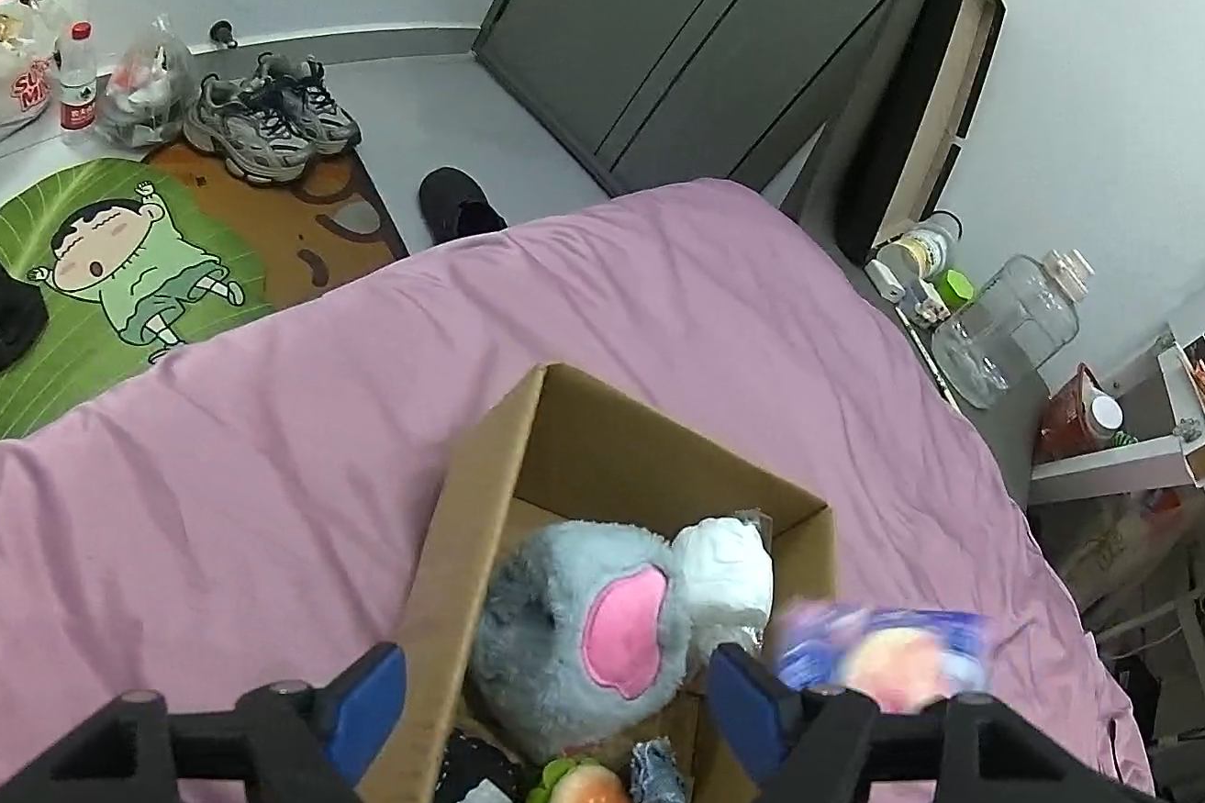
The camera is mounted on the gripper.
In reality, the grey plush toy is 9 centimetres wide.
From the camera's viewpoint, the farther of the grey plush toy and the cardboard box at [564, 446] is the cardboard box.
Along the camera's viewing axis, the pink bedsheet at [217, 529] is 27 centimetres out.
